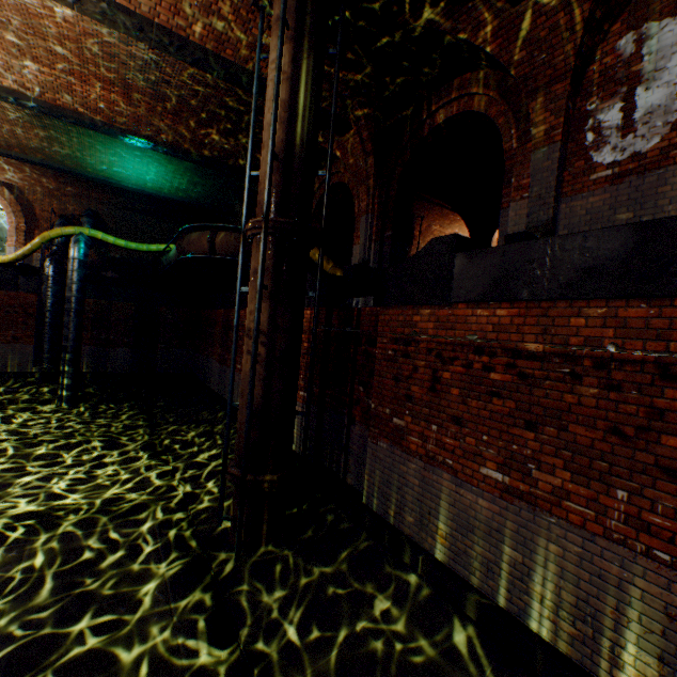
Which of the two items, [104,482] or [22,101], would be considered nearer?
[104,482]

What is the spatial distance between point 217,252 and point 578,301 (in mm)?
10794

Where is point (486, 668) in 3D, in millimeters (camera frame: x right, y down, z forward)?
(1550, 3447, 3572)

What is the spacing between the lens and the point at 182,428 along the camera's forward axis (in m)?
11.8

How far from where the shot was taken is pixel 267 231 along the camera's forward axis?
215 inches

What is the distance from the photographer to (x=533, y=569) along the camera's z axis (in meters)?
3.71

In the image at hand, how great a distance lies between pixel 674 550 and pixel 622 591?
63 cm

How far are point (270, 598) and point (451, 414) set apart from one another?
361cm

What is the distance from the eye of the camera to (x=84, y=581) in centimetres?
525

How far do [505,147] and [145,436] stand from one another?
41.7 ft

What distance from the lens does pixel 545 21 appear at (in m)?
5.44

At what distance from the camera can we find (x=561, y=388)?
359 centimetres

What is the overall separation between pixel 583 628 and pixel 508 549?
843 mm

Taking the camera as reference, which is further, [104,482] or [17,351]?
[17,351]

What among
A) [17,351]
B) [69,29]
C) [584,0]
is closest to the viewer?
[584,0]

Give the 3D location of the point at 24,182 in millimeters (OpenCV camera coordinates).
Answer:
(-14942, -7457, 16310)

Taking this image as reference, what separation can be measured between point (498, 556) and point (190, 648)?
3875 mm

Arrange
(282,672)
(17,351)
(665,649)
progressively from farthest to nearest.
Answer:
(17,351) → (282,672) → (665,649)

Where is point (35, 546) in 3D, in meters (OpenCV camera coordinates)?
(-5.10, 3.50, 5.80)

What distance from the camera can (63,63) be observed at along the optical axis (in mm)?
8421

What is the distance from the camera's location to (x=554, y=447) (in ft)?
11.8

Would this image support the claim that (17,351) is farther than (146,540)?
Yes

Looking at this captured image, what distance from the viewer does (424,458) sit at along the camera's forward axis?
5.06m
